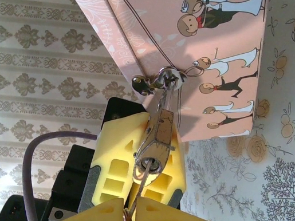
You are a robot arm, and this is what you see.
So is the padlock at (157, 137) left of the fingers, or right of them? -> It's right for the padlock at (157, 137).
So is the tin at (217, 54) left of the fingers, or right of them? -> It's right for the tin at (217, 54).
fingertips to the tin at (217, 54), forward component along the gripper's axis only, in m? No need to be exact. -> Roughly 0.07 metres ahead of the tips.
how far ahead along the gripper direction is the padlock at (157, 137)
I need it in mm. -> 12 millimetres along the approach axis.
